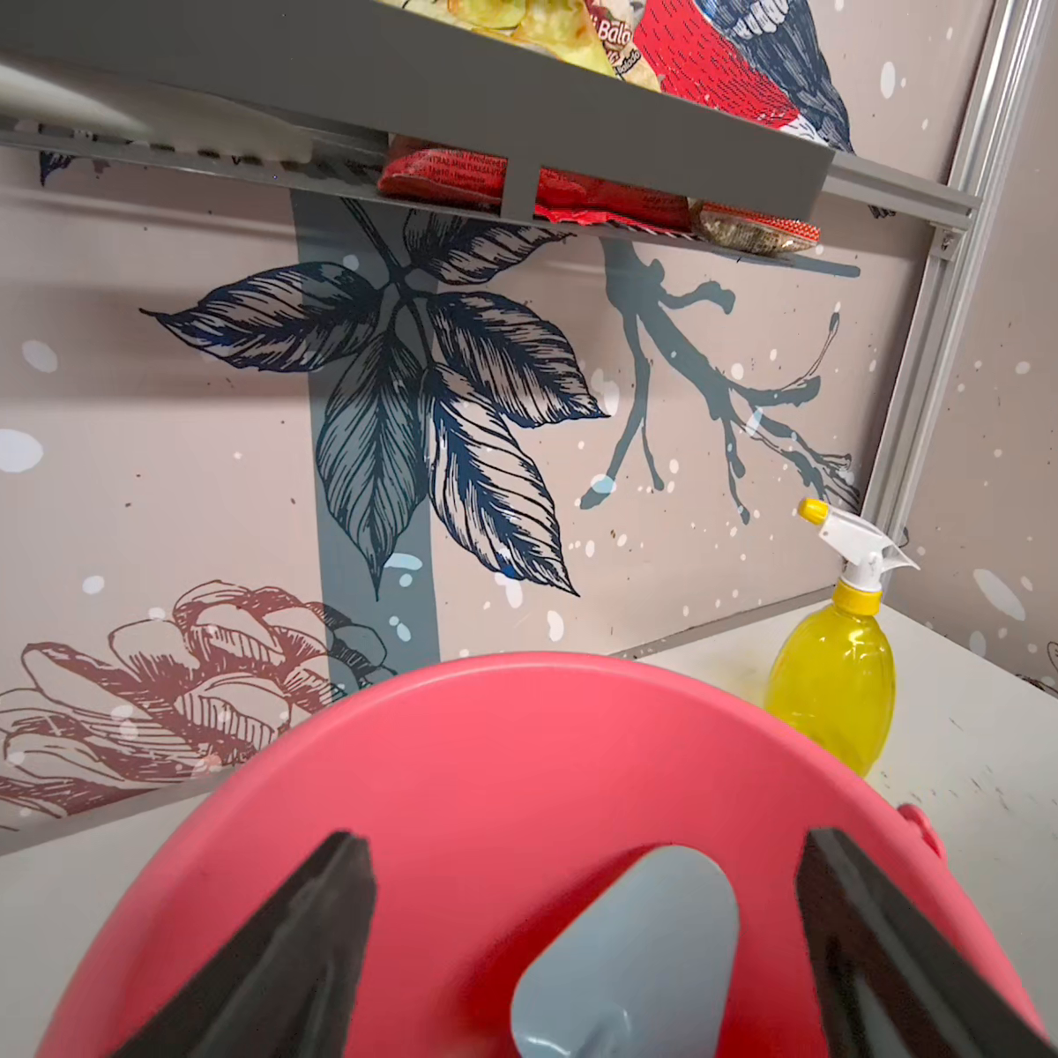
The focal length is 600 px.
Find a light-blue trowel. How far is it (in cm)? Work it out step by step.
Location: (630, 954)
Endpoints: (543, 952), (734, 952)
Apparent size = 734 − 543 = 191 px
True size ≈ 7.2 cm
Depth = focal length × true size ÷ apparent size = 600 × 7.2 ÷ 191 = 22.6 cm
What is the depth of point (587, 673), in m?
0.234
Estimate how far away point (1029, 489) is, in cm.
64.3
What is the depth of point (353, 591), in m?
0.455
